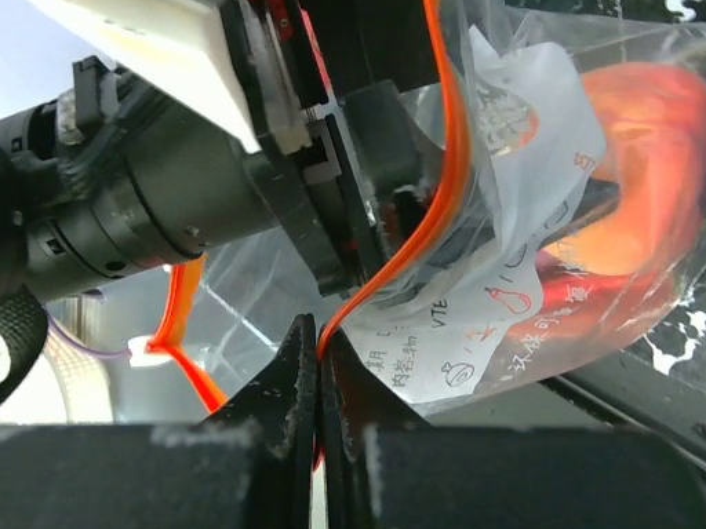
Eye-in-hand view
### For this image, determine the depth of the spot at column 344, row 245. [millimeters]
158

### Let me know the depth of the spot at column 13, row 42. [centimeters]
67.5

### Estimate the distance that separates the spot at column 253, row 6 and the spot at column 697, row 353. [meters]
0.274

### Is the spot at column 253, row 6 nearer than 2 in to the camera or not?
nope

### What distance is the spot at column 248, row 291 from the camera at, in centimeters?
55.1

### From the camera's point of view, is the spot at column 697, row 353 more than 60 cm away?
nope

